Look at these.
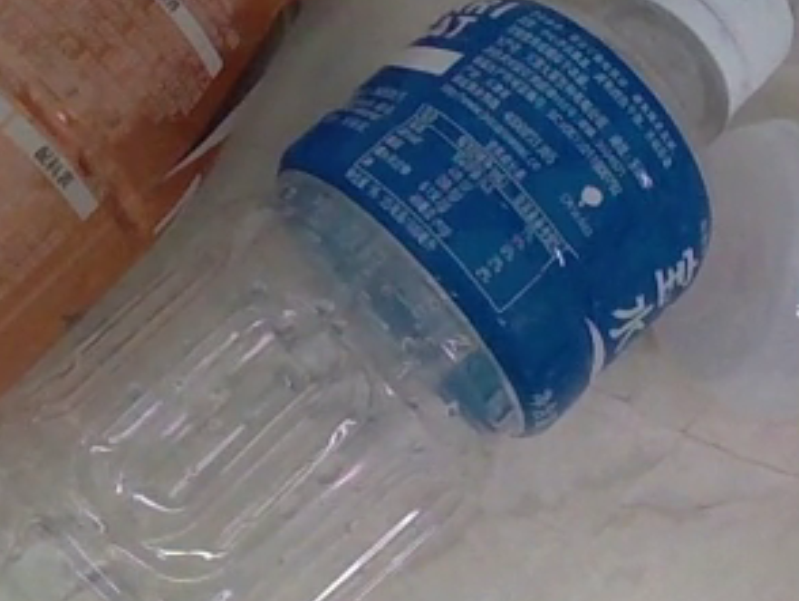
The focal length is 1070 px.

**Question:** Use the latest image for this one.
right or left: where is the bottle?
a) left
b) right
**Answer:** a) left

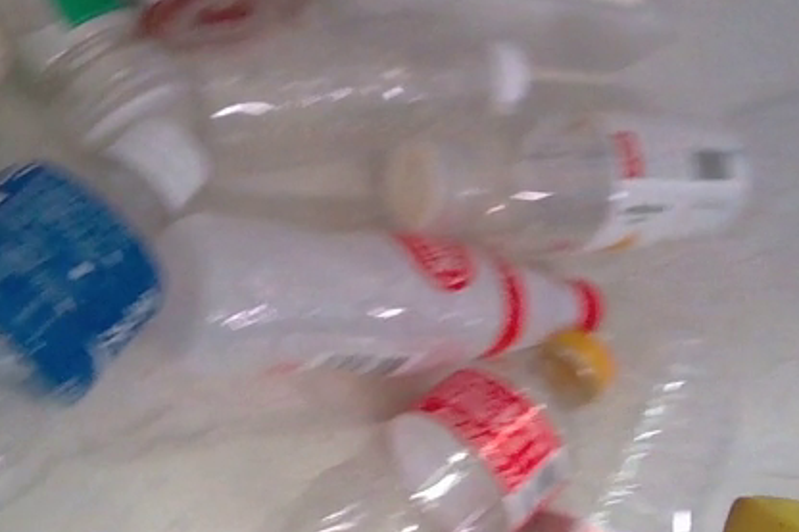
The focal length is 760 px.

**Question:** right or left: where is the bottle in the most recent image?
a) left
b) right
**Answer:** b) right

